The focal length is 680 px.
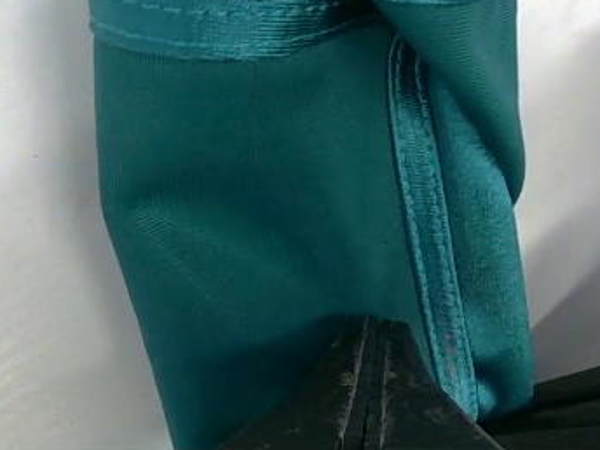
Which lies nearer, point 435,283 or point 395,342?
point 395,342

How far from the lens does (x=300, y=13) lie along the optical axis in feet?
0.372

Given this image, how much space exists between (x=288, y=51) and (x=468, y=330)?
75mm

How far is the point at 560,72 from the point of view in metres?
0.165

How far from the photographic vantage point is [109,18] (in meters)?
0.114

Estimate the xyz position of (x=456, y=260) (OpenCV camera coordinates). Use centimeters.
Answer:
(3.3, 0.8, 14.2)

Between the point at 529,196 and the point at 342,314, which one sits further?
the point at 529,196

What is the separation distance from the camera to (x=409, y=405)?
0.298 ft

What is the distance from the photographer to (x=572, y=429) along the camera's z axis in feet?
0.497

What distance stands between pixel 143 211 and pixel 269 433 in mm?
53

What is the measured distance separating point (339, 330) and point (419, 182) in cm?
3.4

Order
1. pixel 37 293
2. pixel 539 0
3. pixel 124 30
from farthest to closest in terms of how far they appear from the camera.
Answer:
pixel 539 0
pixel 37 293
pixel 124 30

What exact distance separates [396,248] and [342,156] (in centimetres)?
2.3

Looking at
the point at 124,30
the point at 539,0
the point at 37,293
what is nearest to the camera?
the point at 124,30

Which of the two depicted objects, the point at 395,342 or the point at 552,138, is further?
the point at 552,138

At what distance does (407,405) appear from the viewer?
91mm

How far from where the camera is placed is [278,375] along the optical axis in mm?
138

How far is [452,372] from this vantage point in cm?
15.4

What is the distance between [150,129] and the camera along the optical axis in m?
0.118

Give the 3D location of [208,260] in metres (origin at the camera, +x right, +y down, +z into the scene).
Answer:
(-0.016, 0.007, 0.127)

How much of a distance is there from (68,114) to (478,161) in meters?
0.075

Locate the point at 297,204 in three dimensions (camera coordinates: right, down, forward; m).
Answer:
(0.000, -0.004, 0.127)

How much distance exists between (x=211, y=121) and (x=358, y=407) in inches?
2.13
